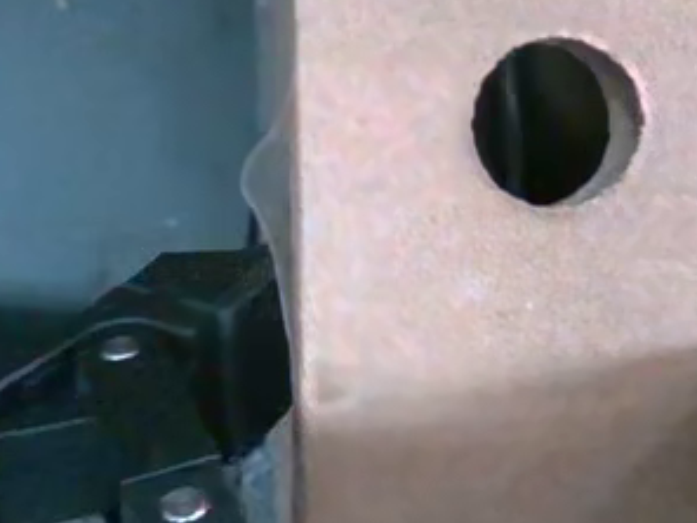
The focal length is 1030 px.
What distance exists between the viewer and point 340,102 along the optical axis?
0.112m

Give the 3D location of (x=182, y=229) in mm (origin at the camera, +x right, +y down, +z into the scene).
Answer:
(-69, -14, 439)

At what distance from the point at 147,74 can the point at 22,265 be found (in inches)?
3.71

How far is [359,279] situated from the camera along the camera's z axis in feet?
0.374

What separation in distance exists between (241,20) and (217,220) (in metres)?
0.085

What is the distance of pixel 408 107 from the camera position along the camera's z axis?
0.113 m

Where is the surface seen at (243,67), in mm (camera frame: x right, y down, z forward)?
(-43, -81, 427)

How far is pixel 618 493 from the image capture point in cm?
11.9

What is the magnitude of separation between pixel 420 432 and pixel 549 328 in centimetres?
1.9

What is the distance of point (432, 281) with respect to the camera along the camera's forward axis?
0.115m

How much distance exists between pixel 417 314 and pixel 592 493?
0.096 feet

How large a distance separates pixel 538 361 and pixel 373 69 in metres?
0.038

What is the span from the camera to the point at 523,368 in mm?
116

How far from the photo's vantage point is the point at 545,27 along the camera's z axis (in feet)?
0.370

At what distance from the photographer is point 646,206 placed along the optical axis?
0.116 meters

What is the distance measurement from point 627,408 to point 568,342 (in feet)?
0.035

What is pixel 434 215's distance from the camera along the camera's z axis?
0.114m

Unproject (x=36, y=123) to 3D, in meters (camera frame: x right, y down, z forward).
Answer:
(-0.126, -0.057, 0.424)
